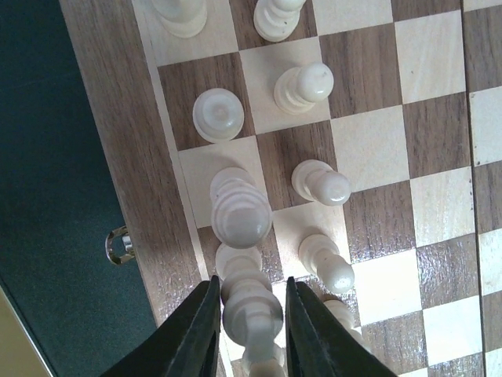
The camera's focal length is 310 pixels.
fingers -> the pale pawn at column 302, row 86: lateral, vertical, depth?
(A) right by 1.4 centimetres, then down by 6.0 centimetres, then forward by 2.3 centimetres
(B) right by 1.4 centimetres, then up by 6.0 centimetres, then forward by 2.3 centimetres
B
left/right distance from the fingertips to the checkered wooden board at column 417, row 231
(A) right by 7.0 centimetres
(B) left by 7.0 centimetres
A
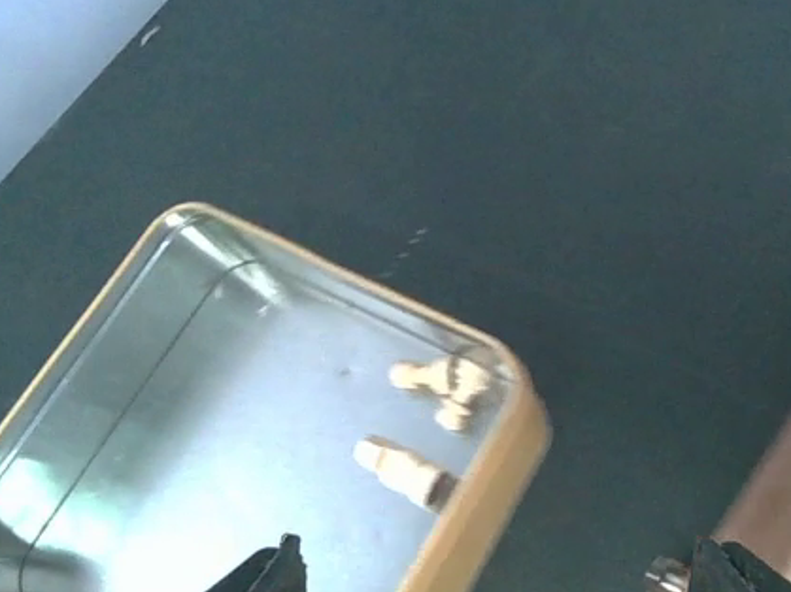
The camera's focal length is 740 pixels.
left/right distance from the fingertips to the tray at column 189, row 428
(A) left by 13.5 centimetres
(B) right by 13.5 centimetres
A
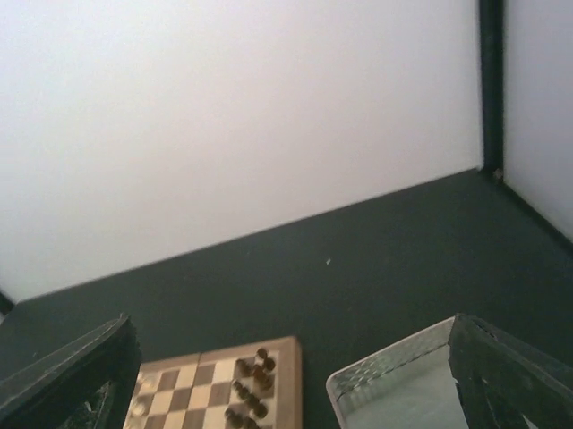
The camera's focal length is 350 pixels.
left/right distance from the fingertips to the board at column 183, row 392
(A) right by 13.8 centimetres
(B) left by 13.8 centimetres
B
